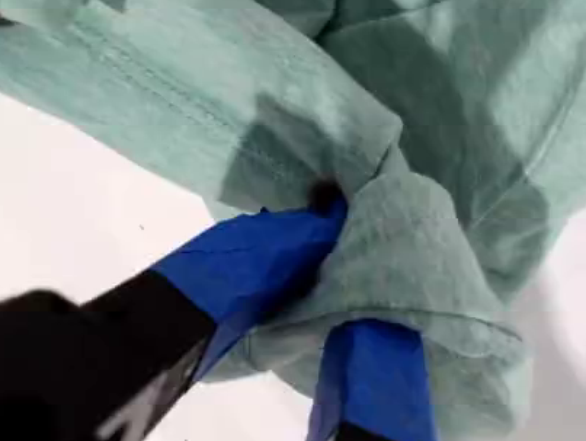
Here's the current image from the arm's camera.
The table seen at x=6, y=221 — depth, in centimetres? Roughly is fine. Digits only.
33
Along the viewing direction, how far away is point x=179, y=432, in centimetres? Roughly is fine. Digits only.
31
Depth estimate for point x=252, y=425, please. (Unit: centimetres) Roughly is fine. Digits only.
29
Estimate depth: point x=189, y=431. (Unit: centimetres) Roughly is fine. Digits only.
31
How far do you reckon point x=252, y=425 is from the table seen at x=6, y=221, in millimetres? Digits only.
142
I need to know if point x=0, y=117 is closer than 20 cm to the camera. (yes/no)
No
